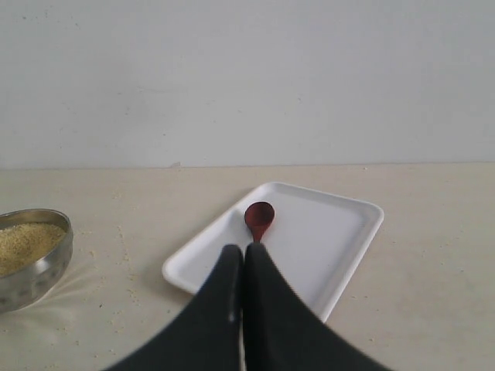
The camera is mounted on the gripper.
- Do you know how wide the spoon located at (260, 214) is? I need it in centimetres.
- ~3.9 centimetres
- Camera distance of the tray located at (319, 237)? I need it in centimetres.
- ~49.5 centimetres
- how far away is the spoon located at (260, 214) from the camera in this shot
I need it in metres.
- ~0.527 metres
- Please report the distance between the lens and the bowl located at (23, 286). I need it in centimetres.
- ~38.4 centimetres
